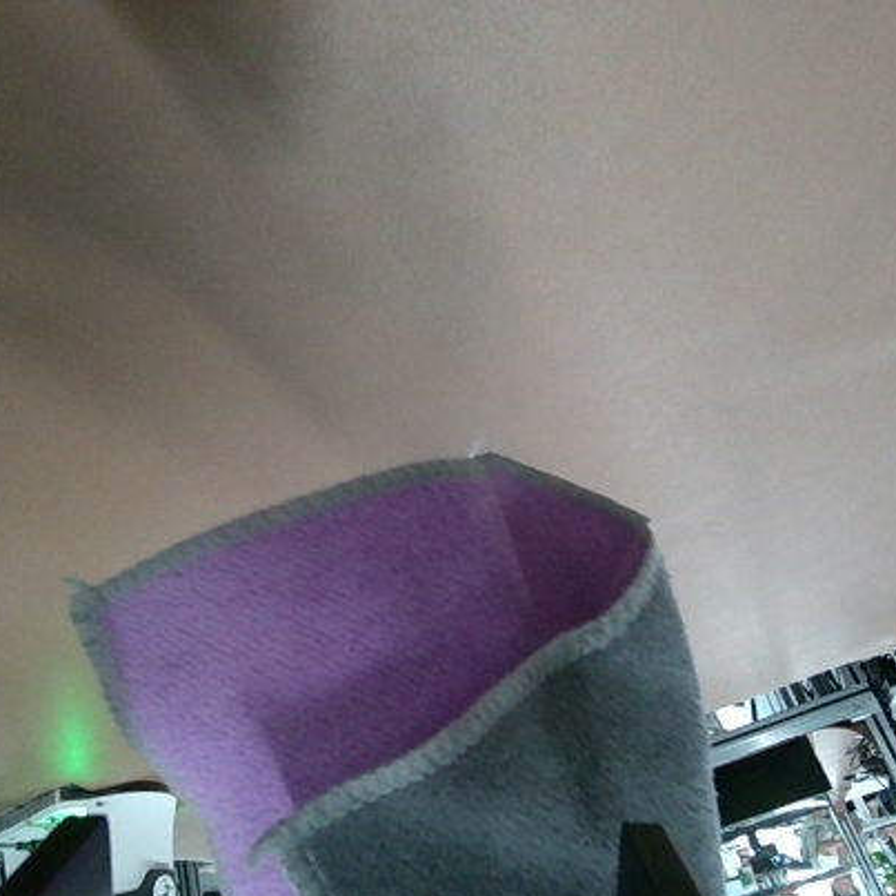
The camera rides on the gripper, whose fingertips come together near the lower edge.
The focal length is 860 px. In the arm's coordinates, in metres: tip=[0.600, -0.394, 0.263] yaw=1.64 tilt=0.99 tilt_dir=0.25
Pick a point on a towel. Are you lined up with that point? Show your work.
Towel: at (434, 757)
Spot straight below the gripper: (360, 843)
Error right in the picture ≈ 0.018 m
Error up in the picture ≈ 0.000 m
Picture right, in the arm's axes = (cos(yaw), sin(yaw)) = (cos(1.64), sin(1.64)) = (-0.069, 0.998)
Picture up, in the arm's axes = (-sin(yaw), cos(yaw)) = (-0.998, -0.069)
Move = error right · picture right + error up · picture up = 0.018 · (-0.069, 0.998) + 0.000 · (-0.998, -0.069) = (-0.001, 0.018) m
Target = tip + move = (0.600, -0.394) + (-0.001, 0.018) = (0.599, -0.376) m
Distance to move = √((-0.001)² + 0.018²) = 0.018 m
Lined up (within 0.02 m)? 0.018 < 0.02, so yes
